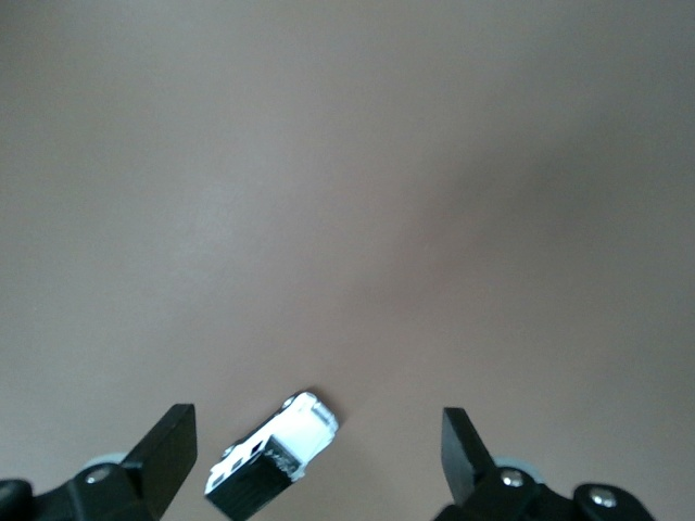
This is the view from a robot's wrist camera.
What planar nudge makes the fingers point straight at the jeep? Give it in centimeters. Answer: left by 5.3 centimetres / down by 12.7 centimetres
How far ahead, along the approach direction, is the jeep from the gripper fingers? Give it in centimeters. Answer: approximately 18.3 centimetres
